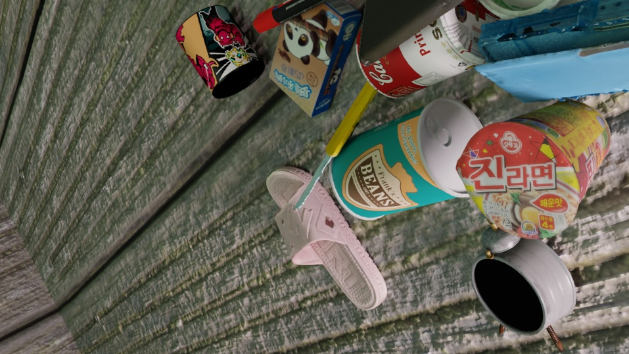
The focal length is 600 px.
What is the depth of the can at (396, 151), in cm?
63.8
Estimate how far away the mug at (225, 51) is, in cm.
84.2
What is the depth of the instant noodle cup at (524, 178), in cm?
51.2
